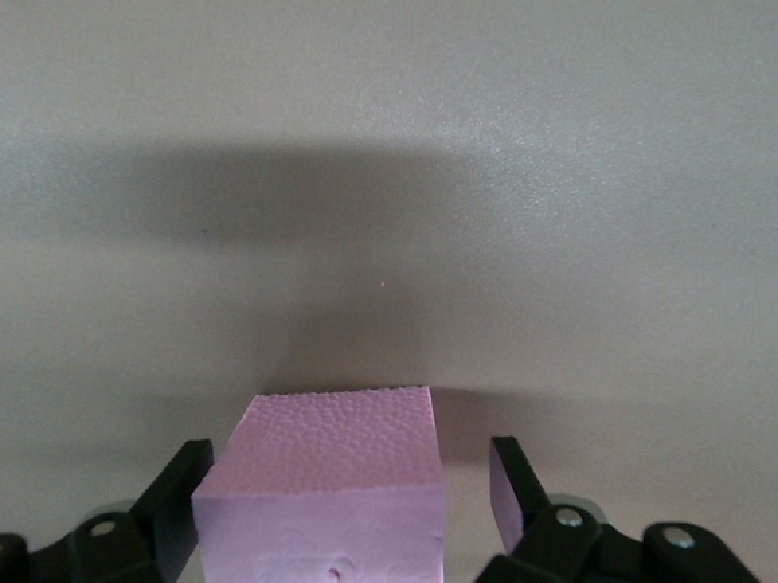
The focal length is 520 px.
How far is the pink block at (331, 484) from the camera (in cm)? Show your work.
Physical span ≈ 5.9 cm
Edges: (200, 484), (442, 484)
Span in the image = 442 - 200 = 242 px
Distance = focal length · physical span / span in the image = 520 · 5.9 / 242 = 12.7 cm
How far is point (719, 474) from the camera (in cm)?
17.8
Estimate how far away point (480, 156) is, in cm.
16.2
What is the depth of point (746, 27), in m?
0.154
